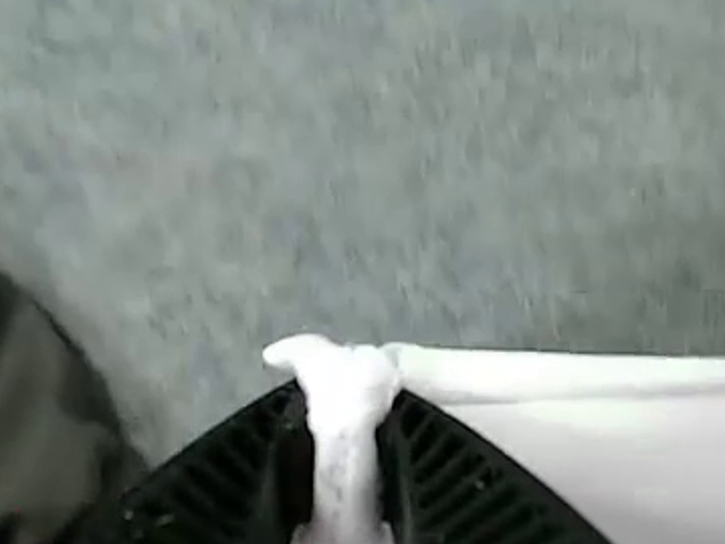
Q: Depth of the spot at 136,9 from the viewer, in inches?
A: Around 12.9 inches.
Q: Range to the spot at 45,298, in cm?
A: Around 30.1 centimetres.
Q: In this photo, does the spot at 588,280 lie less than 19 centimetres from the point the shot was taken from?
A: Nope
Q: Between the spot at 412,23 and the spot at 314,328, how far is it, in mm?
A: 109 millimetres
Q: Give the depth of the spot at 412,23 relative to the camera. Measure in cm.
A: I'd say 30.8 centimetres.
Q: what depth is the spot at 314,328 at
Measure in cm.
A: Somewhere near 28.3 centimetres.
